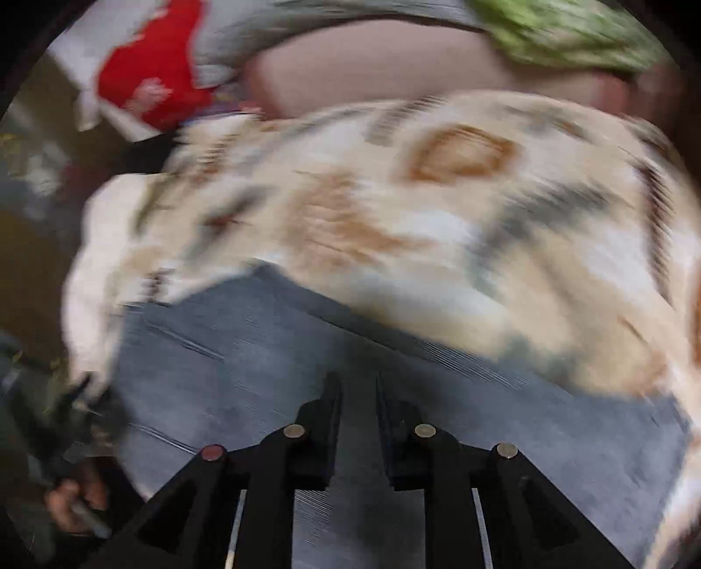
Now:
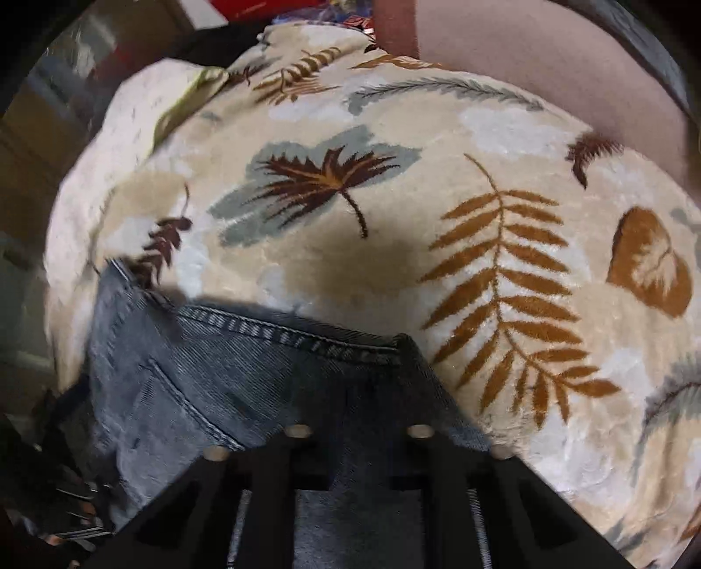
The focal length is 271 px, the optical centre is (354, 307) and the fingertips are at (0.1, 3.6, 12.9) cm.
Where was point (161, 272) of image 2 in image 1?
[161, 298]
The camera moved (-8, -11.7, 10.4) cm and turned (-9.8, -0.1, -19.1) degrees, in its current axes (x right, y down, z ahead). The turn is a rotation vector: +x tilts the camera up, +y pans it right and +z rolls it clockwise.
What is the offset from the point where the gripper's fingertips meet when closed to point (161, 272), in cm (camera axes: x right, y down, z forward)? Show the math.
In image 1: (161, 298)
Lens distortion: too large to triangulate
Estimated depth ≈ 18.4 cm
Right of the camera ≈ -16.2 cm
Down from the camera ≈ -2.9 cm
From the fingertips = (right, down, depth) - fingertips = (-16.2, -2.9, 18.4) - (0.1, 3.6, 12.9) = (-16.3, -6.5, 5.5) cm
Between the fingers? no
